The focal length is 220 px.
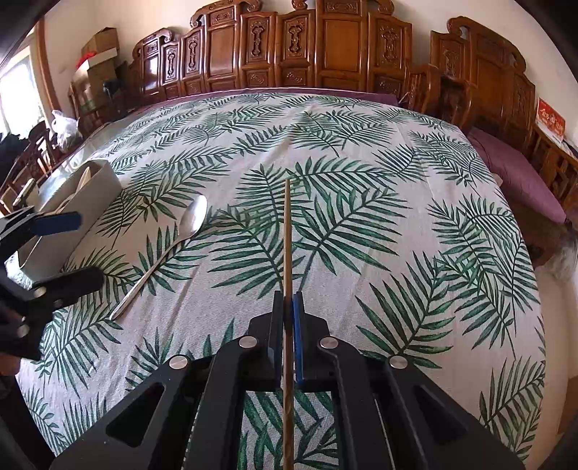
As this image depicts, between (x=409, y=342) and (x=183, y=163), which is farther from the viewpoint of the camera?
(x=183, y=163)

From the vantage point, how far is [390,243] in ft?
0.566

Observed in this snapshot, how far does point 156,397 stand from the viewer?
49mm

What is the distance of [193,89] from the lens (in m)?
1.116

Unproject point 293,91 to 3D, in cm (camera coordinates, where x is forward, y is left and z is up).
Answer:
(85.1, -2.5, 70.0)

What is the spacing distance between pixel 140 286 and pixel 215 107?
18.39 inches

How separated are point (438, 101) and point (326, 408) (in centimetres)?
67.2

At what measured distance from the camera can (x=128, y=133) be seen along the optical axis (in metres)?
0.455

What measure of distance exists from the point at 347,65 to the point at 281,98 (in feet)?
2.324

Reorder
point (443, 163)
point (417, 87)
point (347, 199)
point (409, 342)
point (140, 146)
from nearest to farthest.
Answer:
point (409, 342) → point (347, 199) → point (443, 163) → point (140, 146) → point (417, 87)

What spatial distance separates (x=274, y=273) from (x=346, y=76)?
1.126 meters

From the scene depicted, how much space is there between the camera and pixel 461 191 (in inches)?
8.46

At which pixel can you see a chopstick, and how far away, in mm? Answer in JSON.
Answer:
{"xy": [287, 231], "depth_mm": 157}

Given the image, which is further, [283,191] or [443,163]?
[443,163]

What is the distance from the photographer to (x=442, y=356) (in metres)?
0.110

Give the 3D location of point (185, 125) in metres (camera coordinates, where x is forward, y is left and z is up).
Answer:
(0.390, 0.219, 0.252)

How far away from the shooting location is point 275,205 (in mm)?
208

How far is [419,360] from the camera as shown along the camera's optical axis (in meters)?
0.112

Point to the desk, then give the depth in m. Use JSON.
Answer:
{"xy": [397, 188], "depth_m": 0.217}
